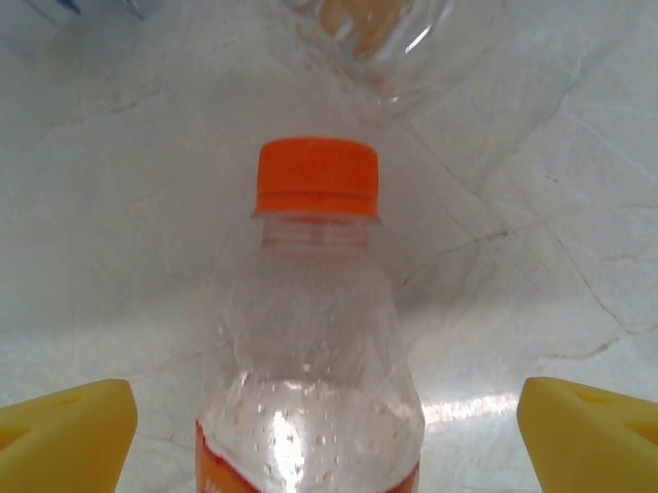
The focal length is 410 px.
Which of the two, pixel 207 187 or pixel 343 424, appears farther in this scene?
pixel 207 187

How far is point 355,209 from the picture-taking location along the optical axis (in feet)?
0.297

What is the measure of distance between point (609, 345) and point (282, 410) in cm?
12.0

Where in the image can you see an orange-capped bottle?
(314, 299)

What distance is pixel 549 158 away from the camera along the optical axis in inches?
5.09

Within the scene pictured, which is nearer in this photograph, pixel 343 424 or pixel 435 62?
pixel 343 424

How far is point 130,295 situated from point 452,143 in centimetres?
11.3

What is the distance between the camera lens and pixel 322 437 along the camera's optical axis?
0.257ft

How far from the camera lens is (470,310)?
0.133 metres

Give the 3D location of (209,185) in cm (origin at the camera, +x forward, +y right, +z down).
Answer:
(12.6, -3.5, -1.9)

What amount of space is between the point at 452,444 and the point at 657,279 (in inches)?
3.50

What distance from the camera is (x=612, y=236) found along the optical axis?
0.133 m

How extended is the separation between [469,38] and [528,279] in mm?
80

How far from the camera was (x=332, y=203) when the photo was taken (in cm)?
8.9

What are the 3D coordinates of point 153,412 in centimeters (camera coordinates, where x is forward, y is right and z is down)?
(13.2, -5.6, 5.4)

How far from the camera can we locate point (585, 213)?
132mm

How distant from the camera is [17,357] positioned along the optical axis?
0.422ft
